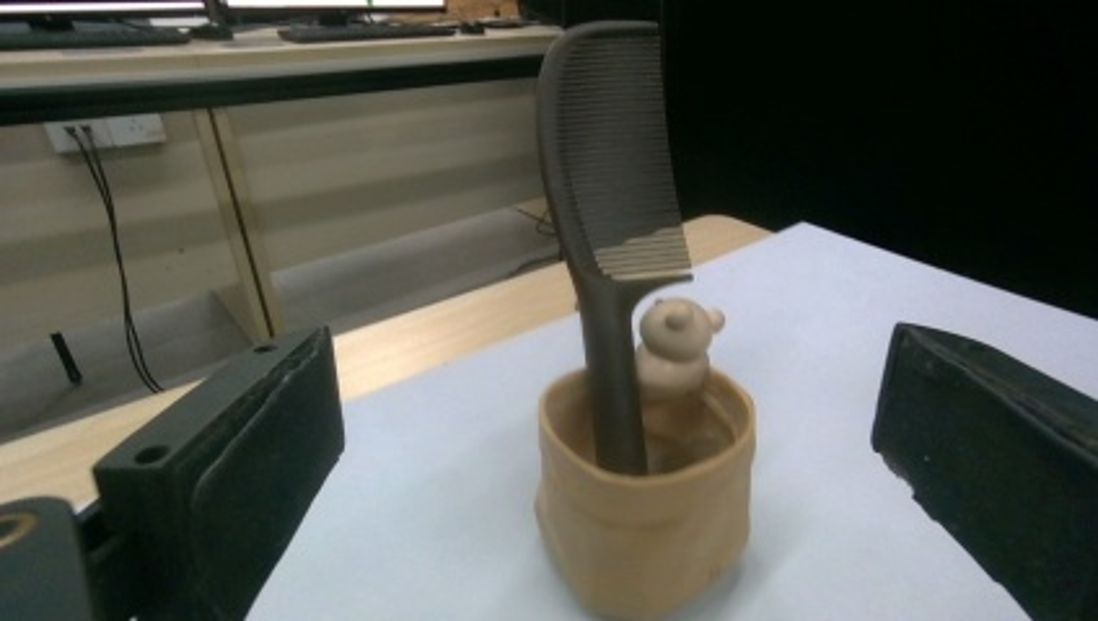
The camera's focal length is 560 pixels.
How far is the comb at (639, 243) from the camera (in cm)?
21.5
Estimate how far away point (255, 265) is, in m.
1.325
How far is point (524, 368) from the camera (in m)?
0.340
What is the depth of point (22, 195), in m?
0.987
